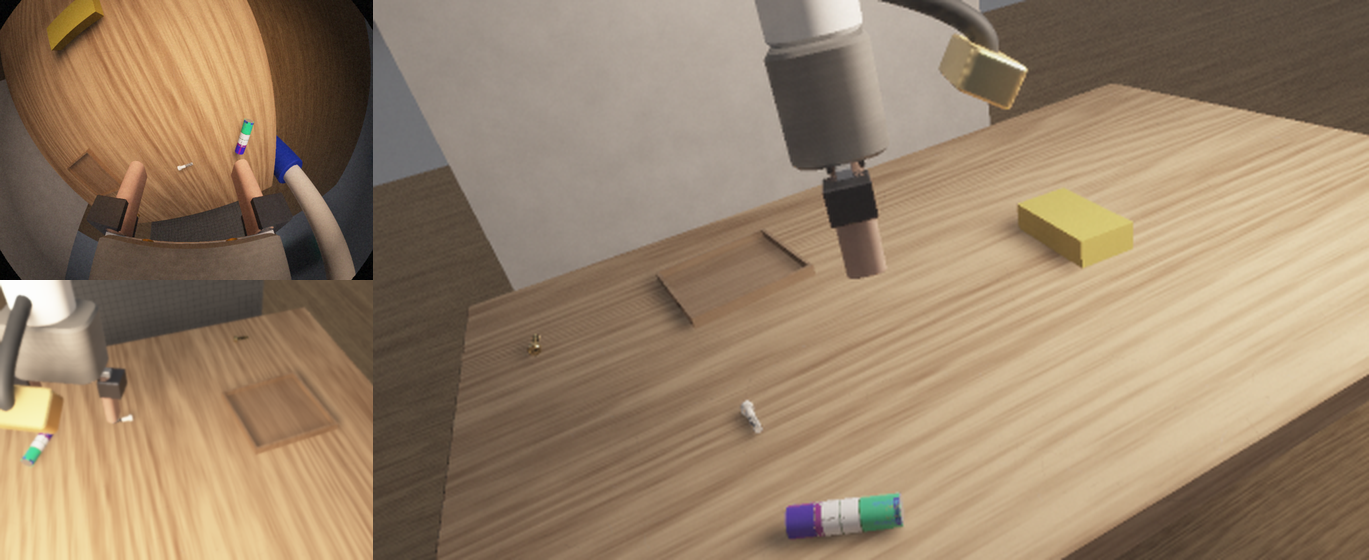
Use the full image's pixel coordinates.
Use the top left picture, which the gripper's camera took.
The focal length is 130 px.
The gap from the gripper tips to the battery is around 5.9 in.
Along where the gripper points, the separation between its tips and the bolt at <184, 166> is 4.4 in.
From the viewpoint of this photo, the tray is 10.4 in away.
